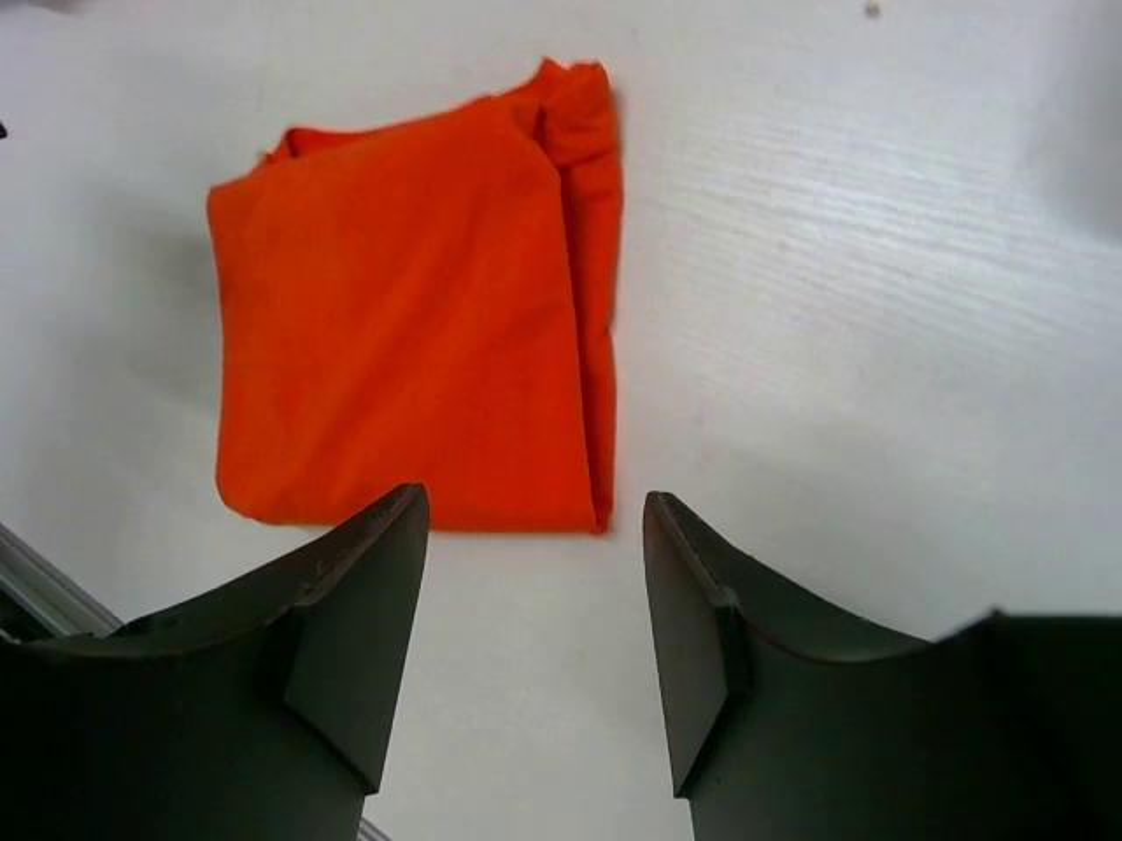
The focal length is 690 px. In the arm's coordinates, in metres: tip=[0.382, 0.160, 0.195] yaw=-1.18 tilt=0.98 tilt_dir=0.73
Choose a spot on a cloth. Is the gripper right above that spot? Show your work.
Cloth: pixel (418, 270)
Where the gripper would land: (722, 472)
Gap right in the picture ~ -0.136 m
Gap up in the picture ~ 0.095 m
Picture right, in the arm's axes = (cos(yaw), sin(yaw)) = (cos(-1.18), sin(-1.18)) = (0.381, -0.925)
Picture up, in the arm's axes = (-sin(yaw), cos(yaw)) = (0.925, 0.381)
Move = gap right * picture right + gap up * picture up = -0.136 * (0.381, -0.925) + 0.095 * (0.925, 0.381) = (0.036, 0.162) m
Goal = tip + move = (0.382, 0.160) + (0.036, 0.162) = (0.418, 0.322) m
Length of the move = sqrt(0.036**2 + 0.162**2) = 0.166 m
Lined up (within 0.02 m)? 0.166 >= 0.02, so no
